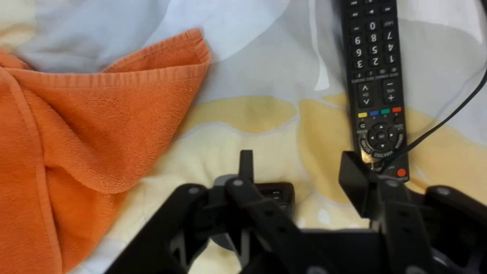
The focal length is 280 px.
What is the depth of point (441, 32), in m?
0.26
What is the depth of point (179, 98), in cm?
26.3
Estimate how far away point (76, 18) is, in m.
0.27
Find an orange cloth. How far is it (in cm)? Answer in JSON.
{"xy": [88, 124], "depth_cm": 26.6}
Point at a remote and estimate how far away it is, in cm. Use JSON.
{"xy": [369, 15], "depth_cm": 24.8}
